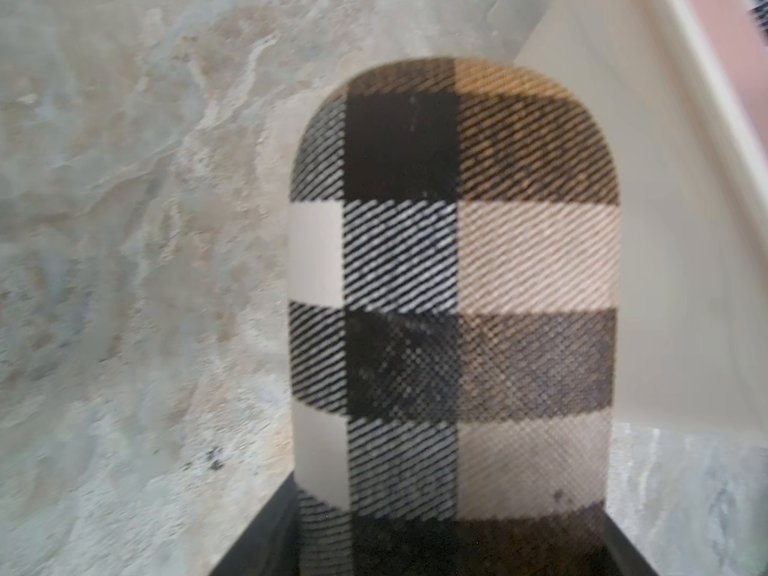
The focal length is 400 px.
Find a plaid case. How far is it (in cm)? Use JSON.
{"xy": [456, 187], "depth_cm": 5.8}
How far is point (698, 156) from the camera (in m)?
0.200
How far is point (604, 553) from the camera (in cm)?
6.3
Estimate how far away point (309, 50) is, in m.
0.293
